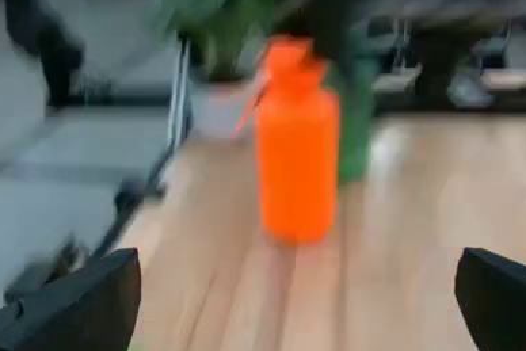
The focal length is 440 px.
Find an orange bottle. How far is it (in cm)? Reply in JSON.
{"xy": [296, 140], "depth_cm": 37.2}
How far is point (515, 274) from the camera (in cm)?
8.6
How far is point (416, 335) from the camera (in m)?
0.334
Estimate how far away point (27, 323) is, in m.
0.066
